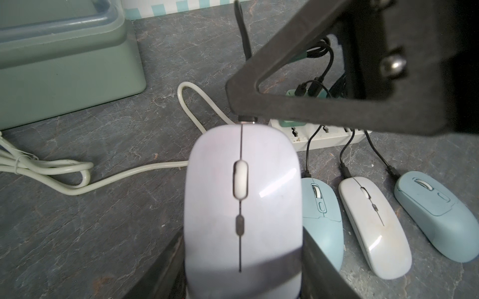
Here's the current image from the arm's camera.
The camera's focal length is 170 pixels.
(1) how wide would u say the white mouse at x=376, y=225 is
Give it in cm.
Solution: 5.5 cm.
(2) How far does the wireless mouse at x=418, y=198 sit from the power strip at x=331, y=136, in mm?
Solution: 128 mm.
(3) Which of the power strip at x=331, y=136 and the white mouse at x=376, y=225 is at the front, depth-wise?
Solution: The white mouse.
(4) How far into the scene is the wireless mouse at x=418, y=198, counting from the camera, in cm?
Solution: 21.7 cm.
